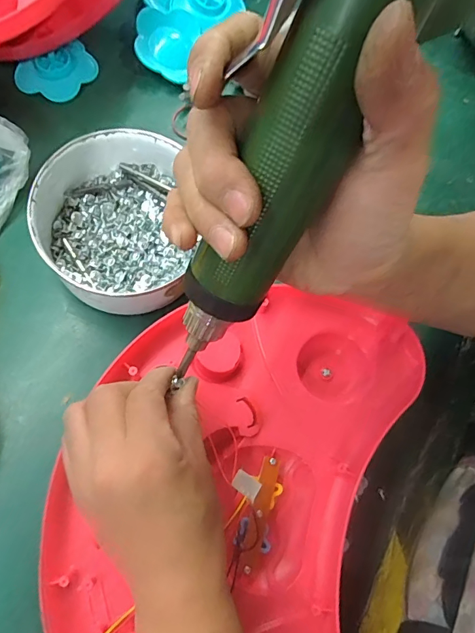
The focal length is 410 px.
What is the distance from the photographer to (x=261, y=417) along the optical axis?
0.300 m

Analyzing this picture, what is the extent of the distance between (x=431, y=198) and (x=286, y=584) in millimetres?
381

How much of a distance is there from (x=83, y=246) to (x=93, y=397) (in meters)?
0.182

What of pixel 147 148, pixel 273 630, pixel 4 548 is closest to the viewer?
pixel 273 630

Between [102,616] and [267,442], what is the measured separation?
0.530 ft

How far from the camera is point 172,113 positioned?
441 mm

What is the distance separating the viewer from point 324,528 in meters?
0.276

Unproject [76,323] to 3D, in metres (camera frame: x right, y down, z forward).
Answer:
(-0.139, 0.008, 0.341)

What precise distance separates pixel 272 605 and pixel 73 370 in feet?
0.745

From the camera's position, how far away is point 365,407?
307 mm

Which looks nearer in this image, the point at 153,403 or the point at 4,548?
the point at 153,403

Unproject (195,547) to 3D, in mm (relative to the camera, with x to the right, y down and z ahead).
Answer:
(-21, 114, 188)

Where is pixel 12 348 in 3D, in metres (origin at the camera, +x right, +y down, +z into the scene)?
(-0.188, 0.029, 0.323)

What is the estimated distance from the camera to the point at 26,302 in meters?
0.341

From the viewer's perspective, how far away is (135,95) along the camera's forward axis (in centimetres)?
44.9

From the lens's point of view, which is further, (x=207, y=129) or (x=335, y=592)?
(x=335, y=592)

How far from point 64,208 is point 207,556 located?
0.306 meters

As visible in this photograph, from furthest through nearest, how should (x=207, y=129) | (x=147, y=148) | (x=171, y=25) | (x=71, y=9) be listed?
(x=171, y=25) → (x=71, y=9) → (x=147, y=148) → (x=207, y=129)

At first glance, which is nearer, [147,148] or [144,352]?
[144,352]

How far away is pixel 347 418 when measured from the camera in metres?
0.304

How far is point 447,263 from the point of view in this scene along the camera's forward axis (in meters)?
0.243

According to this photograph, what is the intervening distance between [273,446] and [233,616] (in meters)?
0.120

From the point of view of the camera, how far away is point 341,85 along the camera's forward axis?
153 mm
